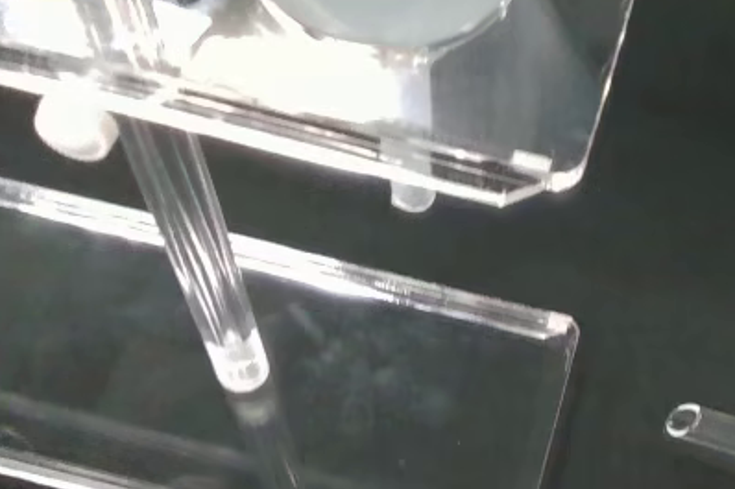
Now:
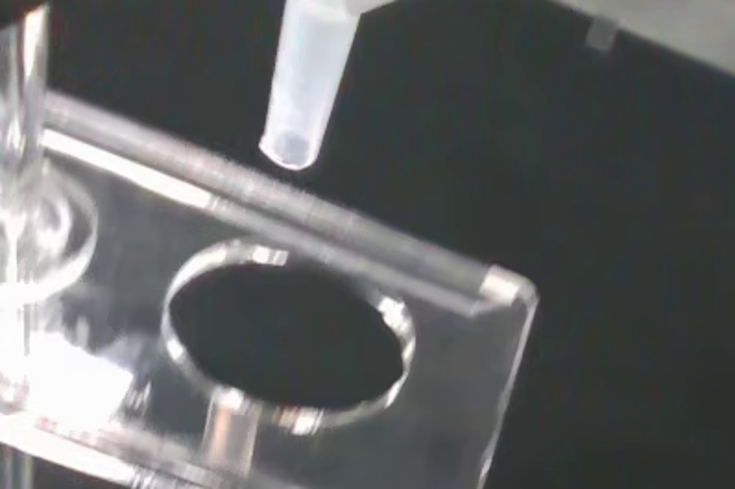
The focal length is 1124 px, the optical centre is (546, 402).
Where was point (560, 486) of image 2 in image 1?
out of view
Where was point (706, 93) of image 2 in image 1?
out of view
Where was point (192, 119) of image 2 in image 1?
out of view
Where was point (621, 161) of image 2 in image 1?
out of view
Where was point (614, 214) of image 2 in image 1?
out of view
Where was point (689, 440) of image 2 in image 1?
out of view
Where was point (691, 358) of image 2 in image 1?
out of view
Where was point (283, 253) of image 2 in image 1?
out of view
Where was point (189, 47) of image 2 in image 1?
out of view
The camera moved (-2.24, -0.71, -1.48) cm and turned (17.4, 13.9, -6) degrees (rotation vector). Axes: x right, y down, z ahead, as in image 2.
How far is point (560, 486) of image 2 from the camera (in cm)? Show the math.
Same point in image 1: out of view, so can't triangulate
Depth by eye ≈ 46.6 cm
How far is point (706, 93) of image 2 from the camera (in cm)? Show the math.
Same point in image 1: out of view, so can't triangulate
Depth by eye ≈ 74.4 cm
